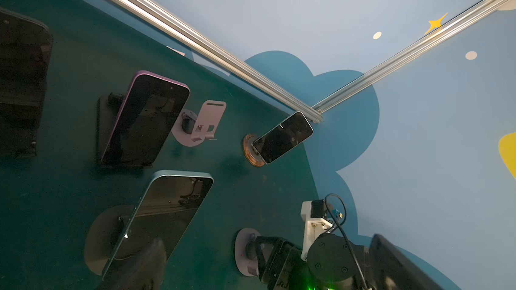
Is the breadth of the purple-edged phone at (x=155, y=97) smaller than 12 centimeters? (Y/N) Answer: Y
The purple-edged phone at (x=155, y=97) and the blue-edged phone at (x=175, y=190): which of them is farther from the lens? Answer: The purple-edged phone is deeper.
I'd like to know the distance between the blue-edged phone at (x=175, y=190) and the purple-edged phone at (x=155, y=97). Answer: About 11.8 centimeters, straight-line.
